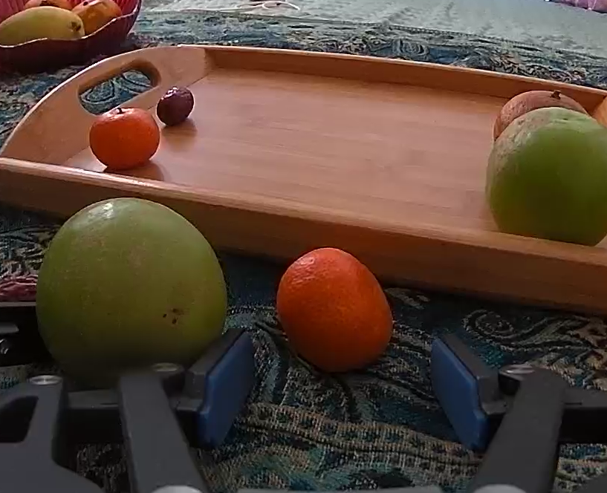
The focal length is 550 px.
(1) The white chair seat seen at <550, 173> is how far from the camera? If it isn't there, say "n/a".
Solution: n/a
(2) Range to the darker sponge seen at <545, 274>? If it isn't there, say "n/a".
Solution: n/a
